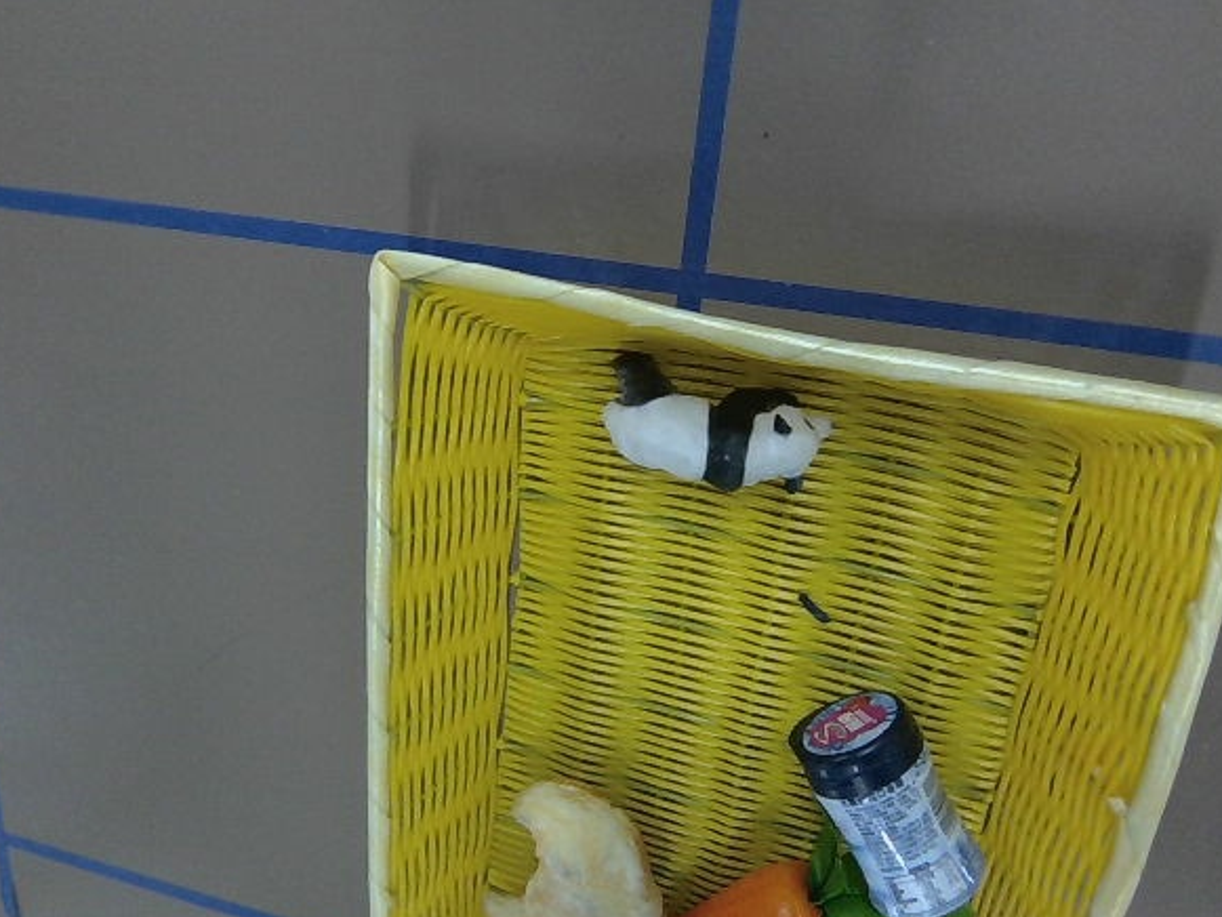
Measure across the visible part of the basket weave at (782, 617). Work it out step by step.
Physical size: about 29.6 cm
Opposite edges: (369, 611), (1218, 624)
Size in pixels = sqrt((1218 - 369)^2 + (624 - 611)^2) = 849 px
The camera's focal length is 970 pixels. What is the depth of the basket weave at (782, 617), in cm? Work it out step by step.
Depth = focal length * physical size / size in pixels = 970 * 29.6 / 849 = 33.8 cm
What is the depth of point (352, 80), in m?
0.391
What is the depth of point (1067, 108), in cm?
33.0
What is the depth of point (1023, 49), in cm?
32.8
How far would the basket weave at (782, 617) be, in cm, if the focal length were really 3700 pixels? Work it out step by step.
Depth = focal length * physical size / size in pixels = 3700 * 29.6 / 849 = 129.0 cm
